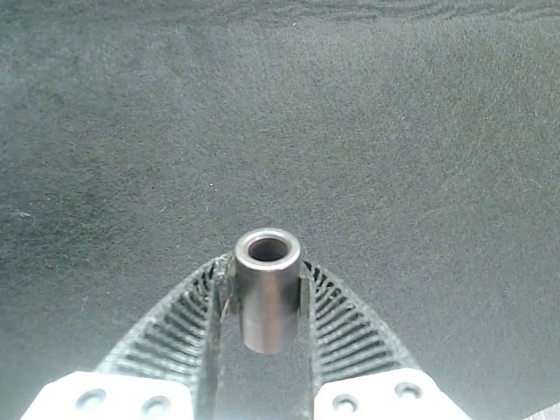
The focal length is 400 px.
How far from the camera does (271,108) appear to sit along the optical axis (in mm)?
256

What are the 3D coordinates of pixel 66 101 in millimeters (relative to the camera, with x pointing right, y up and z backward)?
(-113, 56, -215)

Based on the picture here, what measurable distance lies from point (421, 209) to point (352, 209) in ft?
0.179

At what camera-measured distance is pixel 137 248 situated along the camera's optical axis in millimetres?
215

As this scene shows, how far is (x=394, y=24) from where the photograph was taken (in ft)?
0.990

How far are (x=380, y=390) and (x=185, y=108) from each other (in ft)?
0.656

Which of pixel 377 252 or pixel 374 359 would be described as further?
pixel 377 252

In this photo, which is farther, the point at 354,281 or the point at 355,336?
the point at 354,281

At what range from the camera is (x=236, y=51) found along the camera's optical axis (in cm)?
25.4

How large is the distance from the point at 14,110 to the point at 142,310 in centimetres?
12.3

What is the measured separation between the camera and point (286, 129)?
25.6 centimetres

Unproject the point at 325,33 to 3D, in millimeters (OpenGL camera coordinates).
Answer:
(34, 120, -280)

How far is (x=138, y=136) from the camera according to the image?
22.5 cm

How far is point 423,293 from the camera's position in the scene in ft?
0.878

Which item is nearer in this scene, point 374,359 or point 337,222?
point 374,359

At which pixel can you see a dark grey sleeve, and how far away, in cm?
(267,294), 11.6 cm

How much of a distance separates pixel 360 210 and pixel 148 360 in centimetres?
19.9

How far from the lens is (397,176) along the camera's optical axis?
0.912ft
